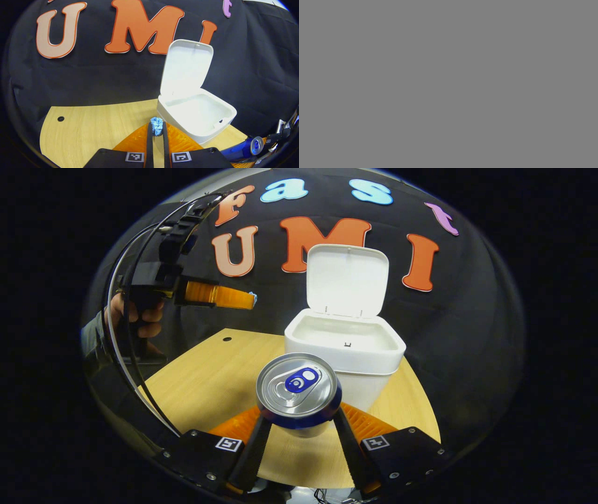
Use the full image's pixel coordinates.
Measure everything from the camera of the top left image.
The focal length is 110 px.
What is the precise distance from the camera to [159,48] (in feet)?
1.666

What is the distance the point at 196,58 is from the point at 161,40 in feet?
0.857

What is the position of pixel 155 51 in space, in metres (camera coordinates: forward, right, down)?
(0.513, 0.028, -0.190)

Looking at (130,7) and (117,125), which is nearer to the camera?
(130,7)

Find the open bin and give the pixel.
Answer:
(198,116)

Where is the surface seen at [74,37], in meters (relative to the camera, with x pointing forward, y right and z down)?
(0.320, -0.328, -0.218)

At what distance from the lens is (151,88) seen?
0.655 metres

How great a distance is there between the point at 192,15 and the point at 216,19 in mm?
239

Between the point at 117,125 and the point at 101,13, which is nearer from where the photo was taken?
the point at 101,13

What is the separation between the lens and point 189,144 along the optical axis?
3.28 inches

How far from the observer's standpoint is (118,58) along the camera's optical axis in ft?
1.536

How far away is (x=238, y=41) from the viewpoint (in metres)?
0.533

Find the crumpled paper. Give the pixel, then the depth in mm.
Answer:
[156,125], 139 mm

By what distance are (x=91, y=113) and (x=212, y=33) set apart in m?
0.982

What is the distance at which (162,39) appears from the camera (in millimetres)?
482

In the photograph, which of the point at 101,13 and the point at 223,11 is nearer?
the point at 101,13

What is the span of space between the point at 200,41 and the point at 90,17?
0.637 metres

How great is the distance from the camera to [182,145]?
0.083 m

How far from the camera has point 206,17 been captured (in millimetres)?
455
